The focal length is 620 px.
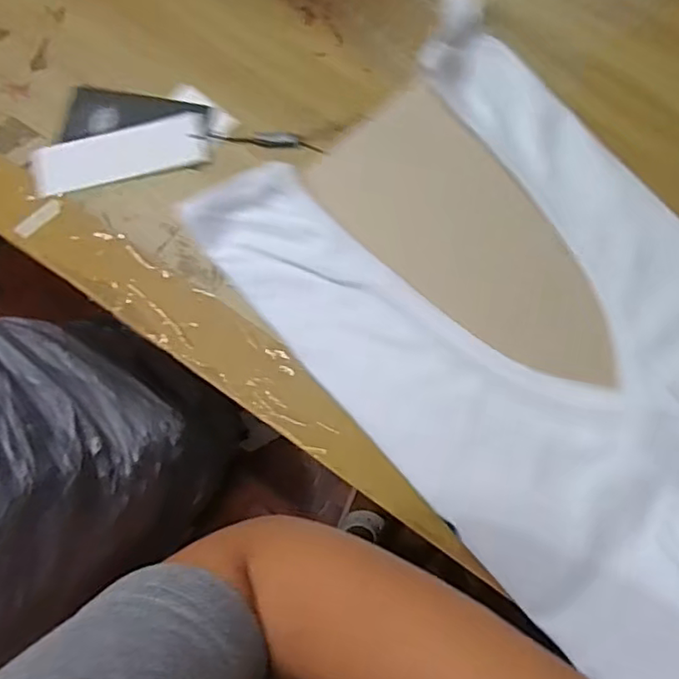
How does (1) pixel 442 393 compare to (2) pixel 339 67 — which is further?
(2) pixel 339 67

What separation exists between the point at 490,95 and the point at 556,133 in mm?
55

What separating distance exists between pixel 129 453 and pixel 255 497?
1.235 ft

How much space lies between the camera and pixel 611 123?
449 millimetres

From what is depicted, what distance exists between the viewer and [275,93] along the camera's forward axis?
0.470 meters

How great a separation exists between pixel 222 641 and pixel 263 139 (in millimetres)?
346

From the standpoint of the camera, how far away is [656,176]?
1.428 feet

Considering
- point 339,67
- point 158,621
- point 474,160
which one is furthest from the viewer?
point 339,67

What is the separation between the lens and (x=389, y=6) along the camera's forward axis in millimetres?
481

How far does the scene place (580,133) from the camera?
421mm

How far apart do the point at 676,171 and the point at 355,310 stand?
10.23 inches

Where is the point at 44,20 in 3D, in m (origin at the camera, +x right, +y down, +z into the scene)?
(-0.223, -0.245, 0.513)

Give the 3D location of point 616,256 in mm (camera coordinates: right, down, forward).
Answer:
(187, -56, 396)

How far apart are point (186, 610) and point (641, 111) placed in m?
0.444

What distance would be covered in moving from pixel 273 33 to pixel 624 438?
389mm

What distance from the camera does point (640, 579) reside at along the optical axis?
0.345m

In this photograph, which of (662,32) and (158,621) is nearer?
(158,621)

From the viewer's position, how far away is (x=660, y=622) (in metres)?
0.329

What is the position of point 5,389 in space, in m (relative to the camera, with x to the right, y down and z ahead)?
(-0.394, 0.062, 0.793)

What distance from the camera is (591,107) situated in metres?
0.453

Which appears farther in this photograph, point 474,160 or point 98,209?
point 98,209

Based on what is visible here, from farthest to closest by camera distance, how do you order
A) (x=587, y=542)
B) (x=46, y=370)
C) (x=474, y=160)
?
1. (x=46, y=370)
2. (x=474, y=160)
3. (x=587, y=542)

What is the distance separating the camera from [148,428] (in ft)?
3.294
